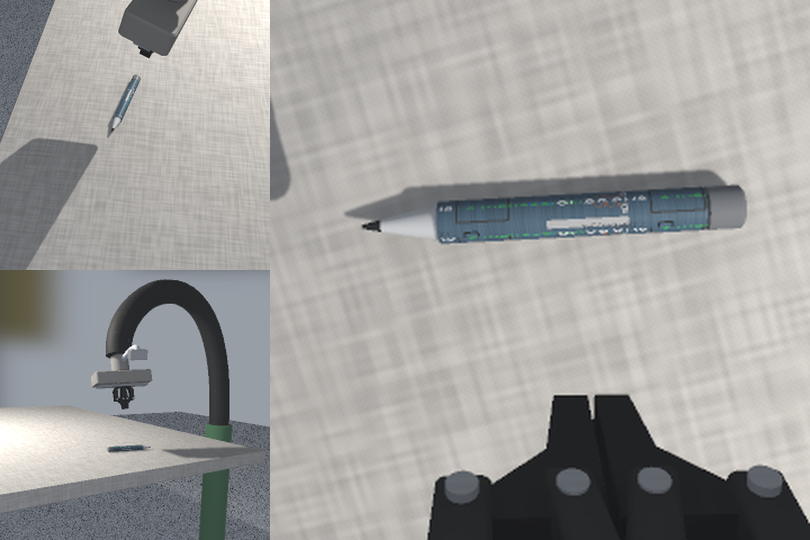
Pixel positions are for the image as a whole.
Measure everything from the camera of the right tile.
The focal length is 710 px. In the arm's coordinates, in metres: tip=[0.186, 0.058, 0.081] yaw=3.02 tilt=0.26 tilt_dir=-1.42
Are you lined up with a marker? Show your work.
Marker: pixel (573, 216)
Where the gripper would land: (573, 293)
Gap right in the picture ≈ 0.000 m
Gap up in the picture ≈ 0.025 m
Picture right, in the arm's axes = (cos(yaw), sin(yaw)) = (cos(3.02), sin(3.02)) = (-0.993, 0.121)
Picture up, in the arm's axes = (-sin(yaw), cos(yaw)) = (-0.121, -0.993)
Move = gap right * picture right + gap up * picture up = 0.000 * (-0.993, 0.121) + 0.025 * (-0.121, -0.993) = (-0.003, -0.025) m
New position = tip + move = (0.186, 0.058) + (-0.003, -0.025) = (0.183, 0.033) m
Distance to move = sqrt((-0.003)^2 + (-0.025)^2) = 0.025 m
Lined up (within 0.02 m)? 0.025 >= 0.02, so no
